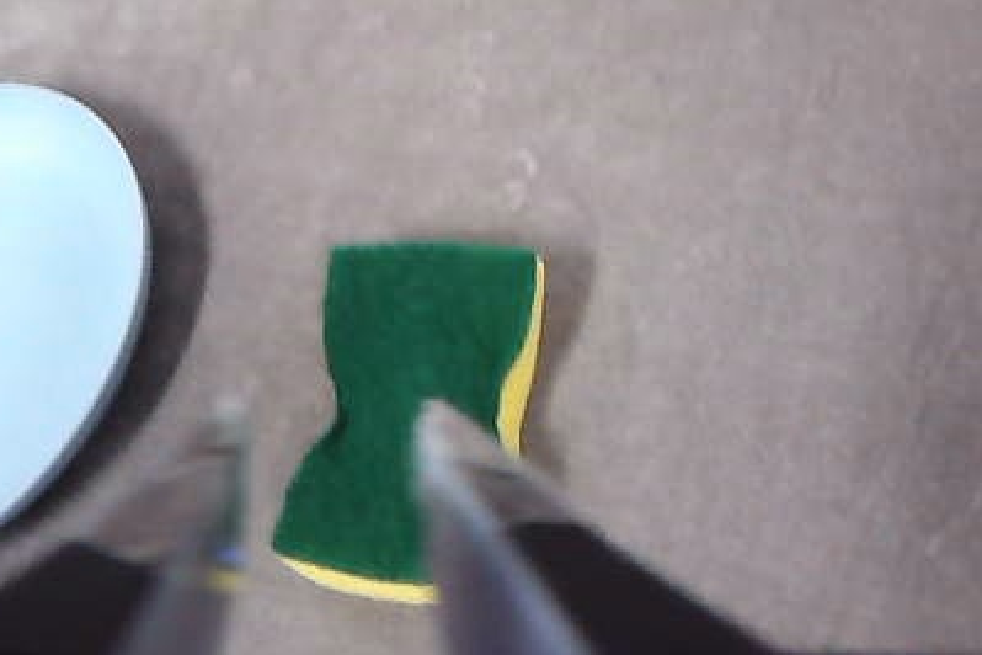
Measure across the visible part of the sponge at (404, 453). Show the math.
Actual size ≈ 10.4 cm
Opposite edges: (375, 598), (447, 243)
Size in pixels = √((447 − 375)² + (598 − 243)²) = 362 px
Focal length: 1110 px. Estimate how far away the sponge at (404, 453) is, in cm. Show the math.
Distance from the camera = focal length × actual size ÷ size in pixels = 1110 × 10.4 ÷ 362 = 31.9 cm
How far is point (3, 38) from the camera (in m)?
0.52
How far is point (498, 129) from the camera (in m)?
0.39
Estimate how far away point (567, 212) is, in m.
0.36
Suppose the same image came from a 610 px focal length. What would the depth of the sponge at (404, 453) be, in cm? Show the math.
Distance from the camera = focal length × actual size ÷ size in pixels = 610 × 10.4 ÷ 362 = 17.5 cm
